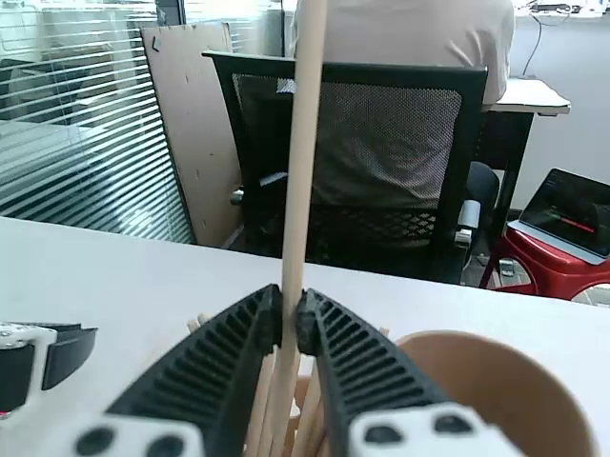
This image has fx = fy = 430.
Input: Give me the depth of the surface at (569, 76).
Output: About 1584 millimeters.
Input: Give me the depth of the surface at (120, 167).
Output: About 1045 millimeters.
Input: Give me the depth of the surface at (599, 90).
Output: About 1573 millimeters.
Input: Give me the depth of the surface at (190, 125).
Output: About 1038 millimeters.
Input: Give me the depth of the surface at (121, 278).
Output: About 525 millimeters.
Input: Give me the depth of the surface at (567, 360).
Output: About 424 millimeters.
